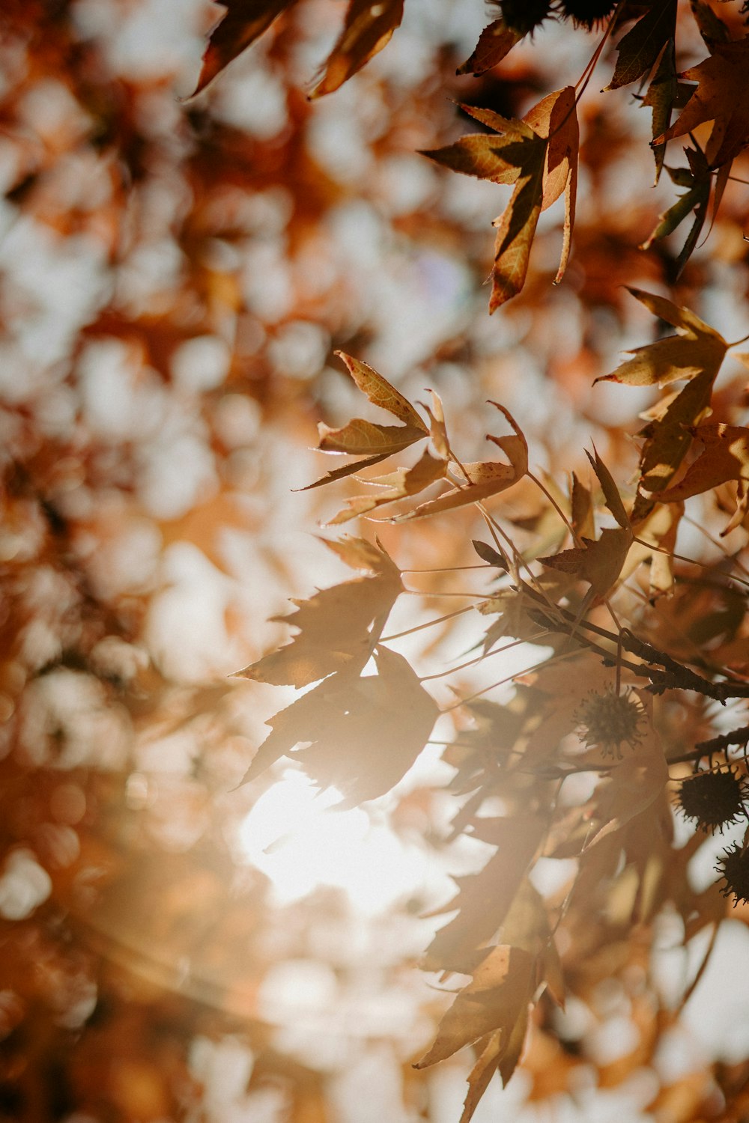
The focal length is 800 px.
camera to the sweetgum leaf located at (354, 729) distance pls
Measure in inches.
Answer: ~14 inches.
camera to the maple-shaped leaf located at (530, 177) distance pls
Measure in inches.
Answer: ~13 inches.
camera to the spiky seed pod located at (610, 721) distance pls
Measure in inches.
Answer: ~16 inches.
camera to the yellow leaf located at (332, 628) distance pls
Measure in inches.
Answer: ~14 inches.
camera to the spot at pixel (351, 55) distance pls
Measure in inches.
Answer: ~11 inches.
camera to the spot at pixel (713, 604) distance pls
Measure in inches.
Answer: ~21 inches.
